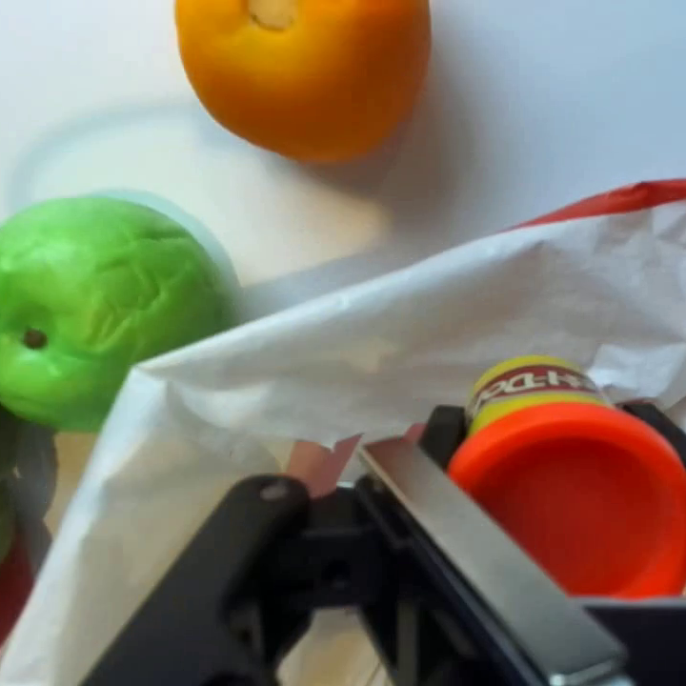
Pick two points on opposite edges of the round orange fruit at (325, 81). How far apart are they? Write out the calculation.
Physical span ≈ 7.0 cm
Opposite edges: (190, 81), (424, 81)
Span in the image = 424 − 190 = 234 px
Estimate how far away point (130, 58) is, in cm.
25.0
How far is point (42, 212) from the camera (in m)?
0.215
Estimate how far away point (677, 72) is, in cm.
23.2
